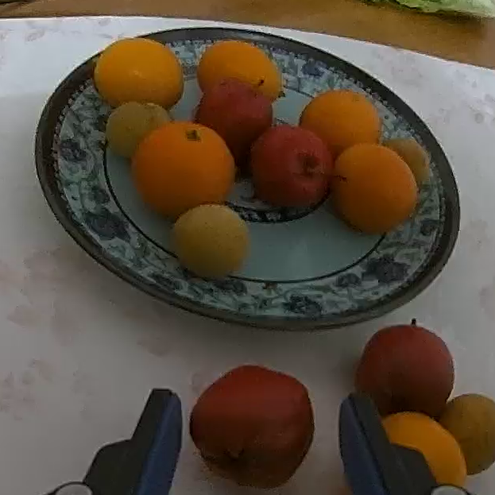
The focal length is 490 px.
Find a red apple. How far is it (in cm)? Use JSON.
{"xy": [252, 425], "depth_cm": 11.5}
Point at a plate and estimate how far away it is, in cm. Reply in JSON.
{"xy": [380, 275], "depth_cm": 17.2}
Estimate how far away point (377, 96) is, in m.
0.232
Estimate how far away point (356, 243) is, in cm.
18.5
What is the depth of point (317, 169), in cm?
17.0
